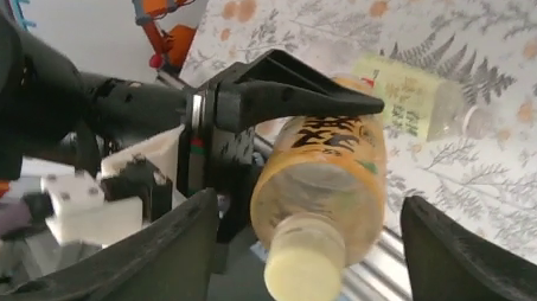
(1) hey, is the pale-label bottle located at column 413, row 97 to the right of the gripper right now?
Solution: Yep.
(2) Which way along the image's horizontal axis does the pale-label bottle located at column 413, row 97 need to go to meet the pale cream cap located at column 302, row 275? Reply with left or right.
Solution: Left.
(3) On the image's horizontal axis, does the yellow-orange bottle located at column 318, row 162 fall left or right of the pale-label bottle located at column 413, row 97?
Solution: Left.
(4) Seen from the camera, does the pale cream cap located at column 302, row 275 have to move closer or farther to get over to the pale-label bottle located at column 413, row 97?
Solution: Farther.
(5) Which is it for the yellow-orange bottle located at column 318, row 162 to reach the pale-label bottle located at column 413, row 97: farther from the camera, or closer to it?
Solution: Farther.
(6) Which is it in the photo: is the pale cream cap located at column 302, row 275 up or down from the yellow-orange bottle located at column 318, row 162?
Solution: Down.
